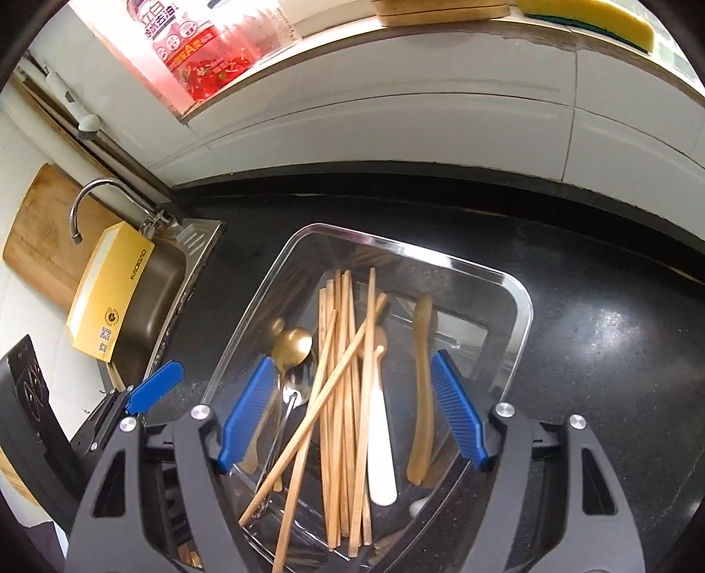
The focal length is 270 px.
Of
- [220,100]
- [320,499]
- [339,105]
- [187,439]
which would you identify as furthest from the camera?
[220,100]

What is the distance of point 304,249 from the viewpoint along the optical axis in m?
0.24

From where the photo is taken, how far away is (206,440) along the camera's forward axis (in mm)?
64

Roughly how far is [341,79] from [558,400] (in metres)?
0.29

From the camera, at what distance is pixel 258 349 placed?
0.763ft

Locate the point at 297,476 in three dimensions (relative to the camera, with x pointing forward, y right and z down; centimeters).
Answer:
(15.7, -4.1, 13.4)

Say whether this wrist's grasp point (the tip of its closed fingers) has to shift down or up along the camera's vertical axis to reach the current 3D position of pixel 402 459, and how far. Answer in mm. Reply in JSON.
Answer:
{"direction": "down", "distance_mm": 87}

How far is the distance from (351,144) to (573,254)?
232mm

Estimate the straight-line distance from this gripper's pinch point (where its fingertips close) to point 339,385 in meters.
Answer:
0.08

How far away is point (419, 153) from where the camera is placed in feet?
0.71

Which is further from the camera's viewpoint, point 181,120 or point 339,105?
point 181,120

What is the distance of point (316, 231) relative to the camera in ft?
0.76

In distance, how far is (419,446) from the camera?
0.17 metres

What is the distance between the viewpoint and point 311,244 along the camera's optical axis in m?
0.24

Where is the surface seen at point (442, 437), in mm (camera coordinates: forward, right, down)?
(163, 62, 104)

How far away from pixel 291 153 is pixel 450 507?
1.244ft

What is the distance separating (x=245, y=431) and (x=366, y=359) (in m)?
0.13

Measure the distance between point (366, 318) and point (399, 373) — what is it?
50mm

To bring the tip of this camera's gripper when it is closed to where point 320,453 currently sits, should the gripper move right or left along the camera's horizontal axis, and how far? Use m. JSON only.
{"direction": "left", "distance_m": 0.028}

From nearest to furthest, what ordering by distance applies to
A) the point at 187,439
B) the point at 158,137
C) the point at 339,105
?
the point at 187,439 < the point at 339,105 < the point at 158,137

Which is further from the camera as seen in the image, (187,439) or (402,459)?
(402,459)

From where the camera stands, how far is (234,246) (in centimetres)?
35.1

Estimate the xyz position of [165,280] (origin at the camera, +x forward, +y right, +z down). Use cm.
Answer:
(41.4, -35.2, -1.7)

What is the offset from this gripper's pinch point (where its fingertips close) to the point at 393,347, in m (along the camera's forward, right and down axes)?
(0.077, 0.029, 0.009)

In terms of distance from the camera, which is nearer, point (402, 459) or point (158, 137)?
point (402, 459)

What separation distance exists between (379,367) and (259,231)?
0.24m

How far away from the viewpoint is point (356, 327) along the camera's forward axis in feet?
0.74
